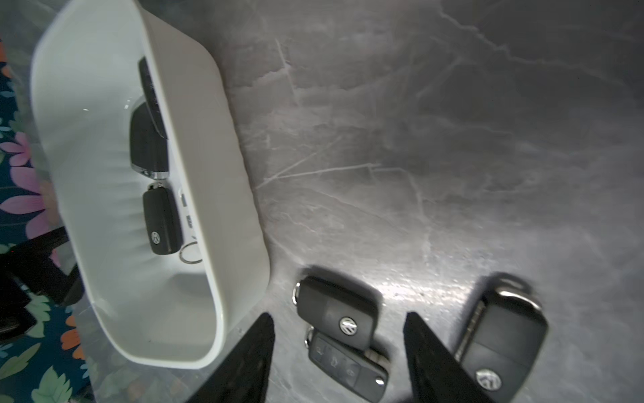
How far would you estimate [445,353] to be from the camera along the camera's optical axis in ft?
0.231

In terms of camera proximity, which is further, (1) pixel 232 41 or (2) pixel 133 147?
(2) pixel 133 147

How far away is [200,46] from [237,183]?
10.2 centimetres

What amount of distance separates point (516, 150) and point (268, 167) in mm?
167

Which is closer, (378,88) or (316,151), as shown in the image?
(378,88)

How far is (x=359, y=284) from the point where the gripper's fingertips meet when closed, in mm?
80

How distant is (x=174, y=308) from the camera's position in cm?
21.9

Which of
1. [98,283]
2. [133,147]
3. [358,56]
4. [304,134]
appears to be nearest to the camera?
[358,56]

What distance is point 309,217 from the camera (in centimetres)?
17.9

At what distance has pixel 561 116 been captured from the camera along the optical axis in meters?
0.116

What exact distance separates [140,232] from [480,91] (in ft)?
1.016

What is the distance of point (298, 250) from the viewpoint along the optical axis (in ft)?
0.616

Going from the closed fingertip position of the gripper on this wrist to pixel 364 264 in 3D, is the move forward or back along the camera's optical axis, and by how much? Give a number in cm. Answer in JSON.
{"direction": "forward", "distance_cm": 7.2}

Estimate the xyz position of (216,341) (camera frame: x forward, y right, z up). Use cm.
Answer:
(14.3, -7.2, -8.5)

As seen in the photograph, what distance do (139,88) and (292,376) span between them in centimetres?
29.1

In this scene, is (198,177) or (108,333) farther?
(108,333)

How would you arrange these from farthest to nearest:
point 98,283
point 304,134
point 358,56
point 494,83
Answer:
point 98,283
point 304,134
point 358,56
point 494,83

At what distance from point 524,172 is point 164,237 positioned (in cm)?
29.4

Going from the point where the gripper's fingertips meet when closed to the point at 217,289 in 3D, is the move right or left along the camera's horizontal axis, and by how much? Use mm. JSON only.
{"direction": "left", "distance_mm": 67}

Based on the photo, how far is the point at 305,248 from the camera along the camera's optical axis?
185mm

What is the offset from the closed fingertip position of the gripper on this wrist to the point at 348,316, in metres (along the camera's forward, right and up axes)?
(0.066, 0.013, -0.029)

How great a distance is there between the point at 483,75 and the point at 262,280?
199 mm

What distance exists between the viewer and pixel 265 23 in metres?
0.171

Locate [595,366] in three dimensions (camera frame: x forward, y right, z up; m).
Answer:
(0.125, 0.148, -0.088)

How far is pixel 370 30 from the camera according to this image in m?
0.144

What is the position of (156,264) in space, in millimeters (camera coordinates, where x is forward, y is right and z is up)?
(235, -180, -65)

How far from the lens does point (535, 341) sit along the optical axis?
121 millimetres
